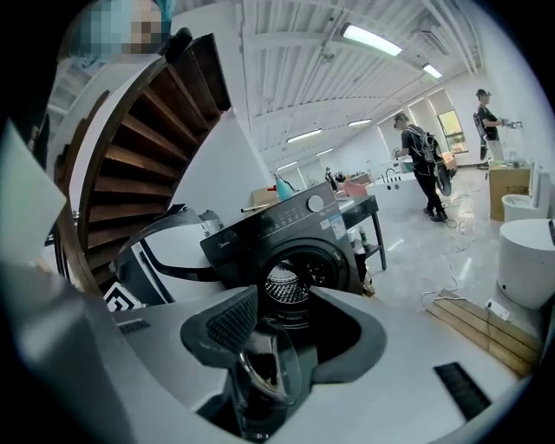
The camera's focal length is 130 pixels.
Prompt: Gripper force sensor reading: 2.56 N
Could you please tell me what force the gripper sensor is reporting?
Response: The gripper force sensor is reporting 2.56 N.

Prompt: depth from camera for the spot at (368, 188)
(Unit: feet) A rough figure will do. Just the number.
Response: 9

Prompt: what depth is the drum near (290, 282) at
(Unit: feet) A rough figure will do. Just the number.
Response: 3

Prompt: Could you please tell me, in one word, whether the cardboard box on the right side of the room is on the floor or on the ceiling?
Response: Floor

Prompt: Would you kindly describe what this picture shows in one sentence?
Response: A wide-angle view from a gripper shows a dark front-loading washing machine with its door open, a curved wooden staircase on the left, and people standing in a bright white room in the background.

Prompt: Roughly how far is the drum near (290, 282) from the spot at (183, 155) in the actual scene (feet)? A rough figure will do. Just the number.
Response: 7

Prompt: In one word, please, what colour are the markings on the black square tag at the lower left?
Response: White

